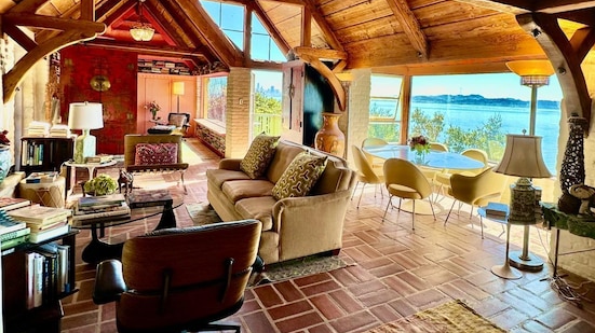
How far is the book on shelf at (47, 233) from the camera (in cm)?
190.2
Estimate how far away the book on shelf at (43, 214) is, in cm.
191.8
